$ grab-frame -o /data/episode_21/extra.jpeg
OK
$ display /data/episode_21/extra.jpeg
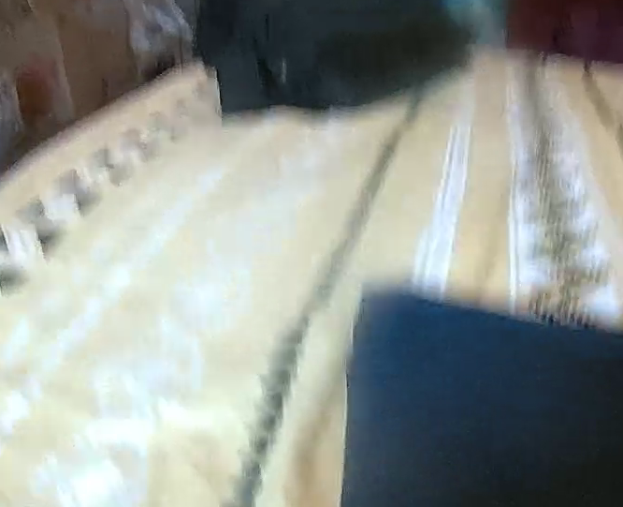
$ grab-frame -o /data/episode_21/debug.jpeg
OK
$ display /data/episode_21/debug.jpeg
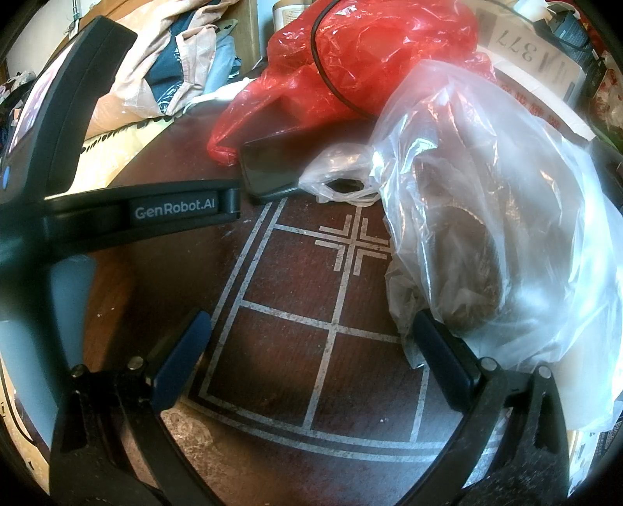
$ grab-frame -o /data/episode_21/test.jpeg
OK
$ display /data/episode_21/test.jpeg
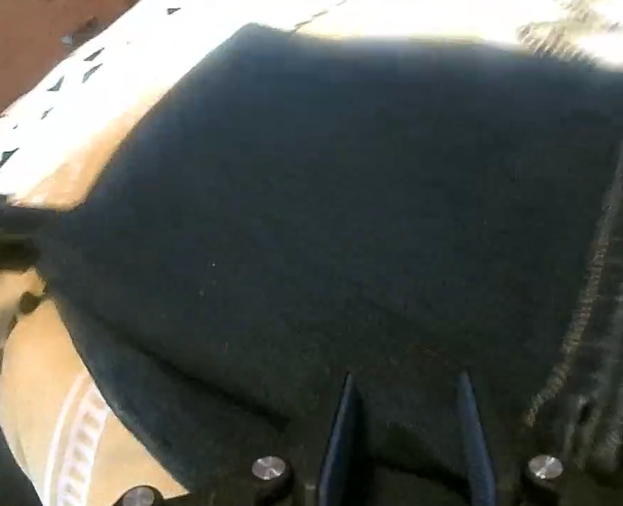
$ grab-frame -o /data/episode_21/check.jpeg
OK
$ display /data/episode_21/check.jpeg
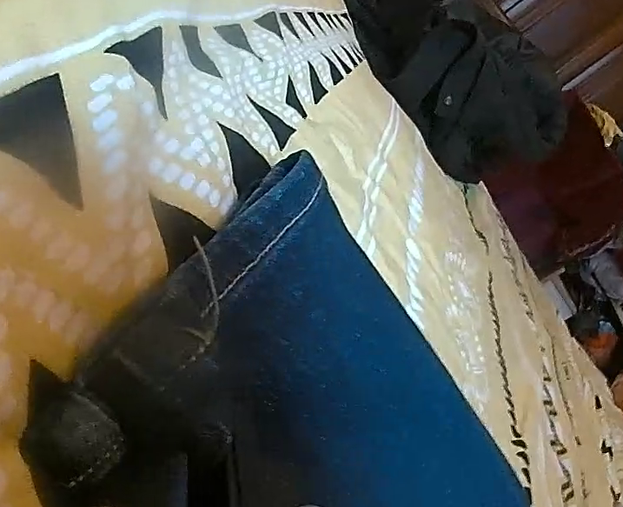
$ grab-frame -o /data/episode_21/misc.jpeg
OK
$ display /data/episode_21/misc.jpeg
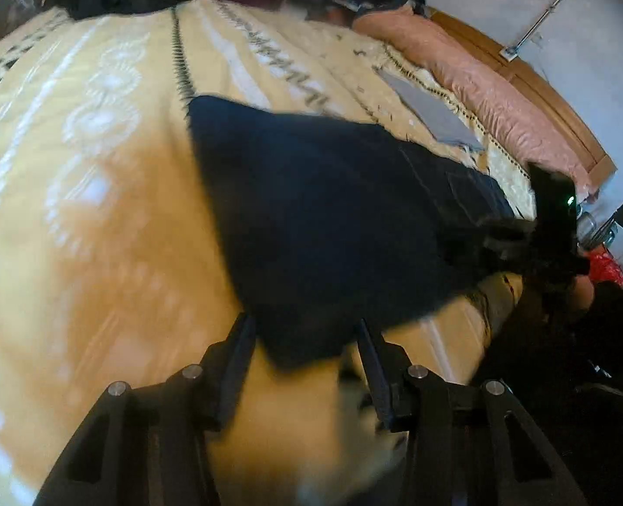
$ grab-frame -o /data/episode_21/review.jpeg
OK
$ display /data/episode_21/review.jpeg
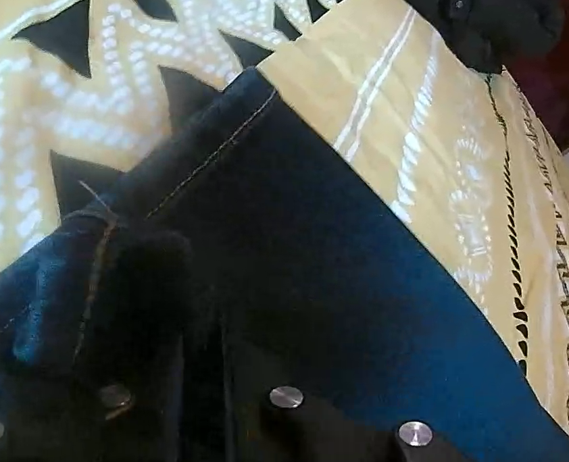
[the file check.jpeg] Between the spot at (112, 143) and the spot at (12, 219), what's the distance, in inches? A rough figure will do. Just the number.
2
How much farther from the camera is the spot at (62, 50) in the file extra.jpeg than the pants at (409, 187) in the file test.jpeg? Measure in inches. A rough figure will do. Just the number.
57
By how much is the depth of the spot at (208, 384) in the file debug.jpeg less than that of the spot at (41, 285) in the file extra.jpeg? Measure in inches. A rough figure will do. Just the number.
18
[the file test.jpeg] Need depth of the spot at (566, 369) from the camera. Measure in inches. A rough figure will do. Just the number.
4
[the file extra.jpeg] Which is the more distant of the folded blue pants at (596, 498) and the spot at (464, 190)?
spot at (464, 190)
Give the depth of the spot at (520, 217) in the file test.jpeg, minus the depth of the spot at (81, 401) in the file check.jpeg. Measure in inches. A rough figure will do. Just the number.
2
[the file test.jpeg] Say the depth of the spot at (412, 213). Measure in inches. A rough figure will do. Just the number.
6
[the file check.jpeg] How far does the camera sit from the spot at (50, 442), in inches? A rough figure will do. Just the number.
3
